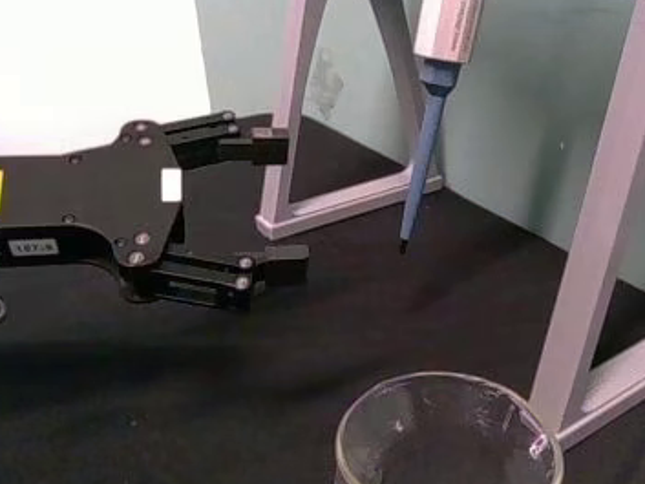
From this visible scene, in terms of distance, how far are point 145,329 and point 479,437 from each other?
0.33m

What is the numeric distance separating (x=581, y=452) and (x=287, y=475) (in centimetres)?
14.1

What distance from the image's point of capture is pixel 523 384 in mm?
380

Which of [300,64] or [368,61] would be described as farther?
[368,61]

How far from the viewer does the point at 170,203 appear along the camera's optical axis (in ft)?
1.03

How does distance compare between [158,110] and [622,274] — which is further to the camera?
[158,110]

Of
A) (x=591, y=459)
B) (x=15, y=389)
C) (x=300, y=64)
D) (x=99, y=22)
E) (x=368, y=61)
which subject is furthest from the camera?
(x=99, y=22)

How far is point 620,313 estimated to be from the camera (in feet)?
1.43

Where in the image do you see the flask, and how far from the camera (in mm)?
(446,455), 162 mm

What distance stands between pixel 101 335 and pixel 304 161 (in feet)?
0.99

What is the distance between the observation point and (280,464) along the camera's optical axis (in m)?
0.34

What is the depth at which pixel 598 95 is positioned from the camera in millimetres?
451

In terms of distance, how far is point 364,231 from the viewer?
55.7 centimetres

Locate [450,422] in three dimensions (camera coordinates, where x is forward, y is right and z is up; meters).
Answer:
(0.161, 0.029, -0.041)

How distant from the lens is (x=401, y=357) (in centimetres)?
41.0

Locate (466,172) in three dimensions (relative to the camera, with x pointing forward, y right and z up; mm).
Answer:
(592, 121, 58)

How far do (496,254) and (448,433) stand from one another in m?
0.36

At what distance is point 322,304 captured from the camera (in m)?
0.47
